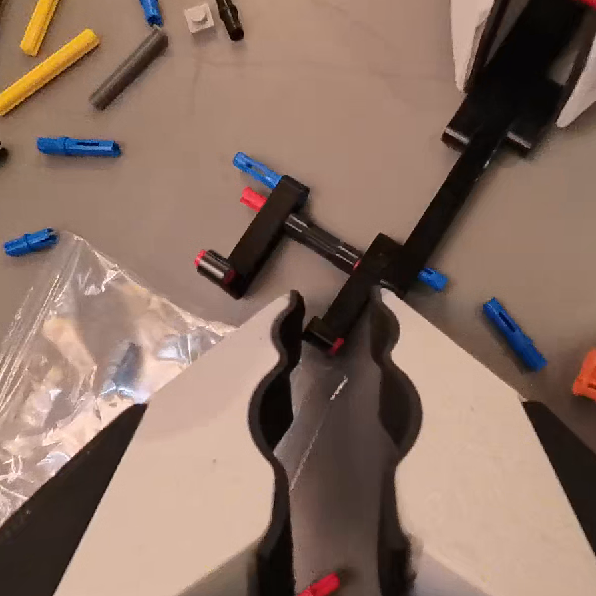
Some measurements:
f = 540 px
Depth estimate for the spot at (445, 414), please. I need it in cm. About 8.8 centimeters
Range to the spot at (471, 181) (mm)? About 155 millimeters
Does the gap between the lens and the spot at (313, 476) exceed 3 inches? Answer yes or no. Yes
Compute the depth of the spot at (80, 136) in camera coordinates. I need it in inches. About 7.1 inches
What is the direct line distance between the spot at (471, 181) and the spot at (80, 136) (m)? About 0.122 meters
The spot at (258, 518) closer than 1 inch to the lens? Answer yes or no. No
